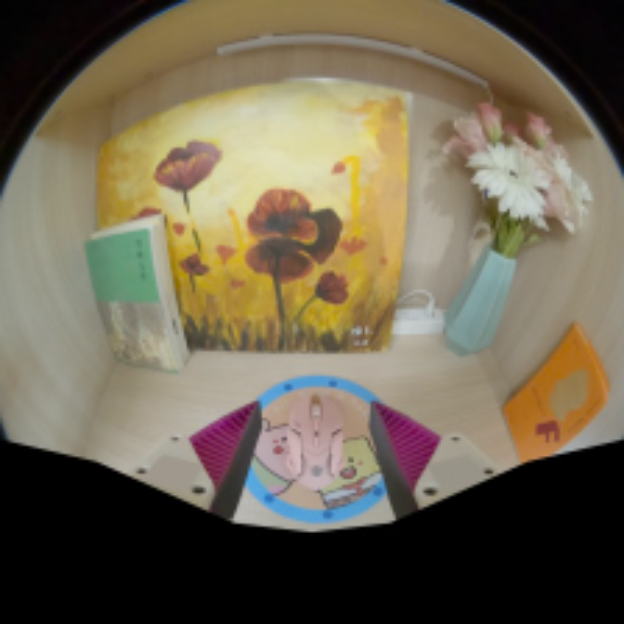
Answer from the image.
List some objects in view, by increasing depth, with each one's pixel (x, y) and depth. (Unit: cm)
1. round blue cartoon coaster: [357, 486]; 22.9 cm
2. green book: [129, 263]; 26.6 cm
3. yellow poppy painting: [282, 207]; 28.0 cm
4. light blue vase: [474, 316]; 31.7 cm
5. white power strip: [427, 318]; 41.3 cm

